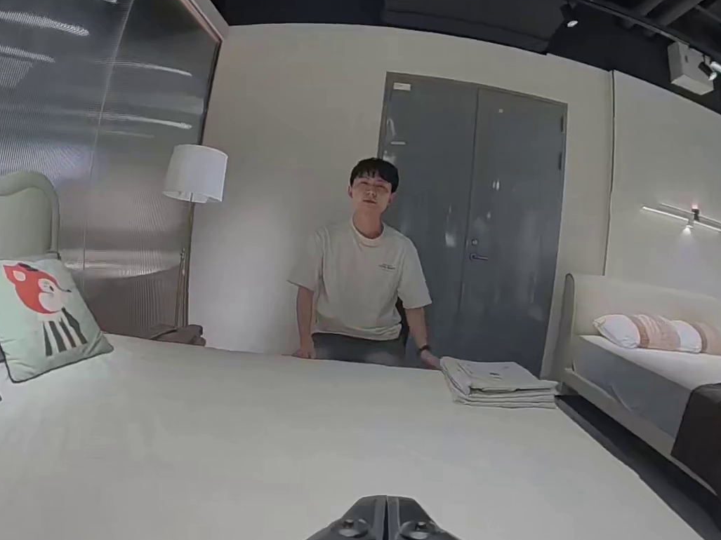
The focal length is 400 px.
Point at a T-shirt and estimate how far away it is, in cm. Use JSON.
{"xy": [358, 279], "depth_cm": 148.1}
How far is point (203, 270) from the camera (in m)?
2.702
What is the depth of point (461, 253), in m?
2.846
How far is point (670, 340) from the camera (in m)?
2.387
